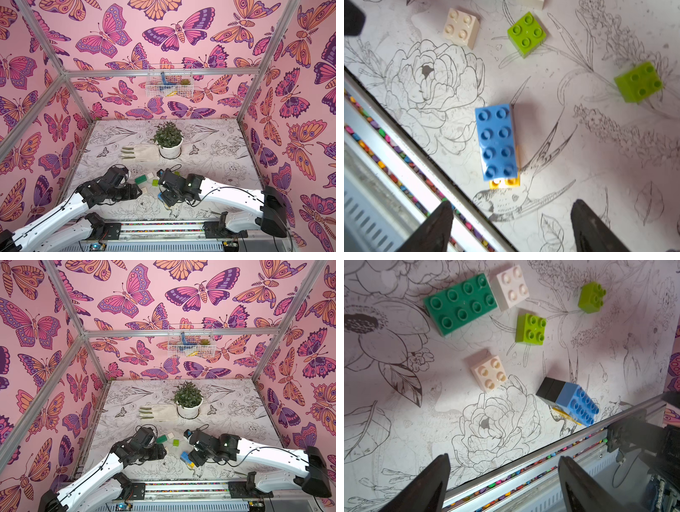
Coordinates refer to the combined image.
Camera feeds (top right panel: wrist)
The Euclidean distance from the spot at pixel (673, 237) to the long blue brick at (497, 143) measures 0.242 m.
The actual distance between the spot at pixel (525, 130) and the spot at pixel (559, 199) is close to 0.091 m.
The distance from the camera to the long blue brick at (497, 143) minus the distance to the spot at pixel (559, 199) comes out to -0.065 m.
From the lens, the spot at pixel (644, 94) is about 0.177 m away.
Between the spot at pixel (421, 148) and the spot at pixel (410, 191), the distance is 0.053 m.
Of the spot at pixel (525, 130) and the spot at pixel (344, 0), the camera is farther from the spot at pixel (525, 130).
